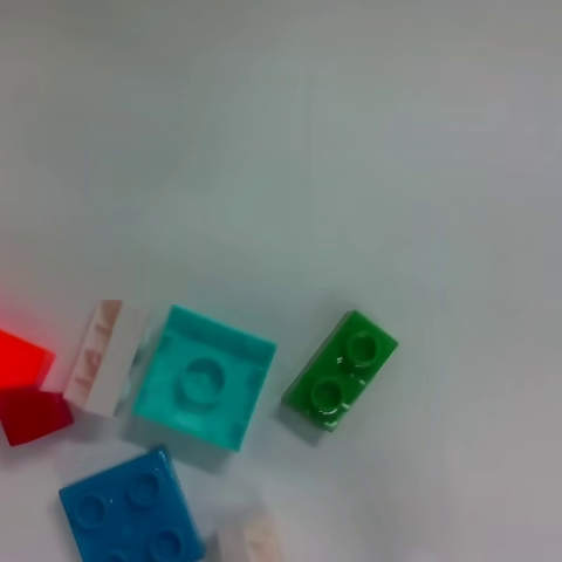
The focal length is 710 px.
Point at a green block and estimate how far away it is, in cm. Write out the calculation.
Location: (341, 369)
Endpoints: (304, 417), (375, 324)
Apparent span = √((375 − 304)² + (417 − 324)²) = 117 px
True span ≈ 3.3 cm
Depth = focal length × true span ÷ apparent span = 710 × 3.3 ÷ 117 = 20.0 cm
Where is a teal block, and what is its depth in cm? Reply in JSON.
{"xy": [203, 376], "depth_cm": 19.9}
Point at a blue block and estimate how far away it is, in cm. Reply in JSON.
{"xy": [131, 516], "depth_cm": 19.4}
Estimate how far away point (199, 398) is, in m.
0.197
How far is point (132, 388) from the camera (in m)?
0.205
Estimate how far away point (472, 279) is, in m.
0.208
